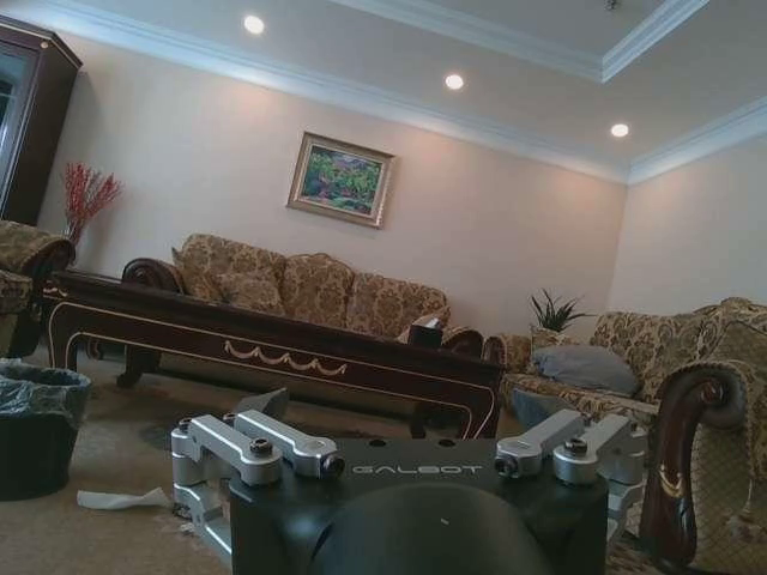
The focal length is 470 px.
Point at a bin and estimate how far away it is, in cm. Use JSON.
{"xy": [36, 424], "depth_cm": 105.4}
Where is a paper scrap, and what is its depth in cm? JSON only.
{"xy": [121, 498], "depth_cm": 110.3}
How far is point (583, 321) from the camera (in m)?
4.177
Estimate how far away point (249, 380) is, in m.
2.778
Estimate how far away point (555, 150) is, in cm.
424.3
